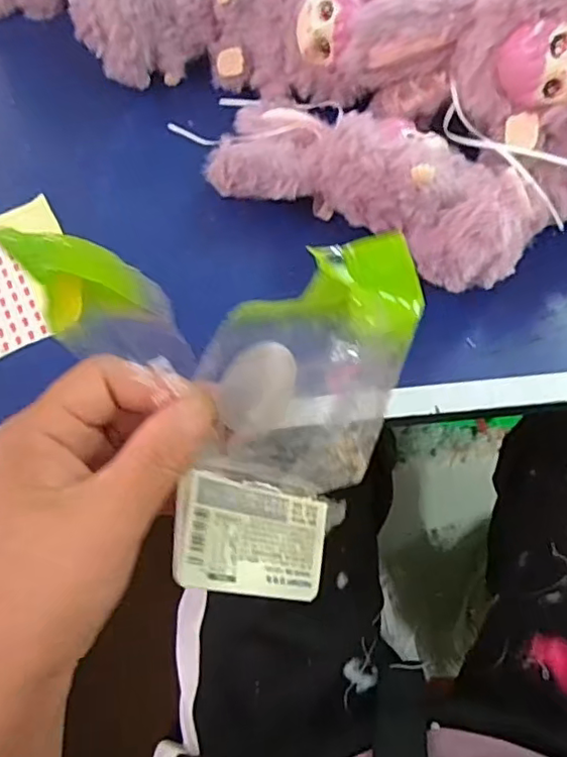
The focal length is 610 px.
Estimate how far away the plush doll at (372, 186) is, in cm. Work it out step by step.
Opposite edges: (235, 118), (531, 242)
Actual span ≈ 21.8 cm
Apparent span = √((531 - 235)² + (242 - 118)²) = 321 px
Depth = focal length × actual span / apparent span = 610 × 21.8 / 321 = 41.4 cm
